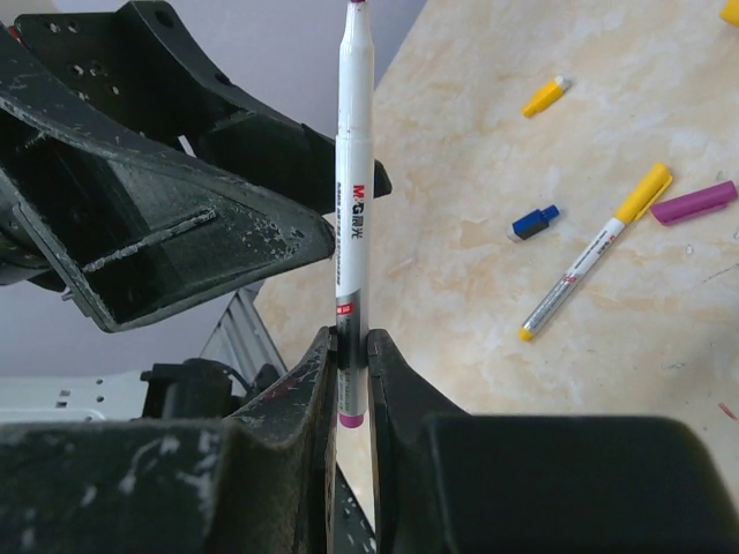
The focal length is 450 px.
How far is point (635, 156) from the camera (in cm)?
30.5
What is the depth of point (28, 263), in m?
0.191
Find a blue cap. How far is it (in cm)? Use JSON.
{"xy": [534, 222], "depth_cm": 33.4}
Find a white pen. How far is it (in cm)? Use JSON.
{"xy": [353, 173], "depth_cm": 11.5}
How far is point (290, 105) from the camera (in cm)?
65.2
